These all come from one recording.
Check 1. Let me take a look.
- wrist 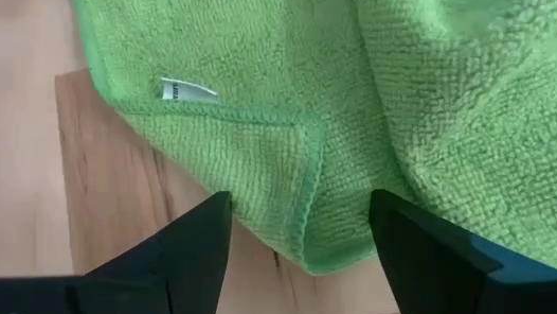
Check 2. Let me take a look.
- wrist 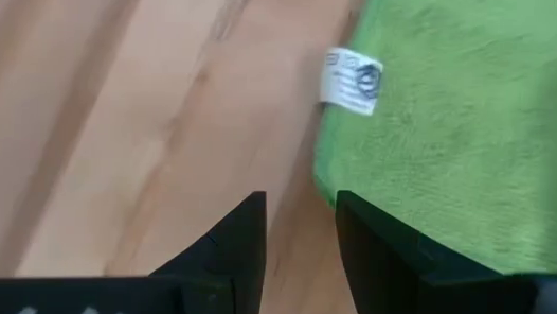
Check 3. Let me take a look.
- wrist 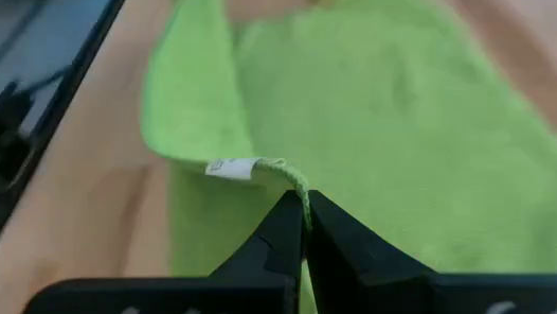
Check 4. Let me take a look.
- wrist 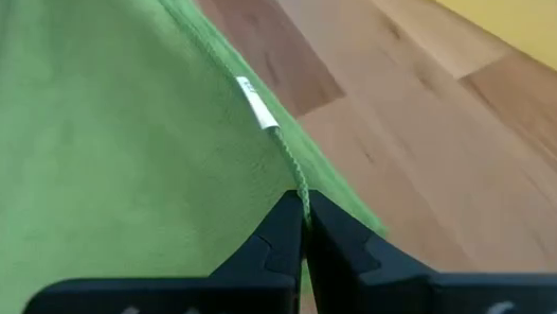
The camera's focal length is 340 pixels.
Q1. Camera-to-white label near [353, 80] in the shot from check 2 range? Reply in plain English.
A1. Somewhere near 4.9in.

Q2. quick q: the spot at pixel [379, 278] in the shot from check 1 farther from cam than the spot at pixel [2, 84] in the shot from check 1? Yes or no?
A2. no

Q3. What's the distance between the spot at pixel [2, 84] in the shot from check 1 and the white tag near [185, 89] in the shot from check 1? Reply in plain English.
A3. It comes to 3.0in.

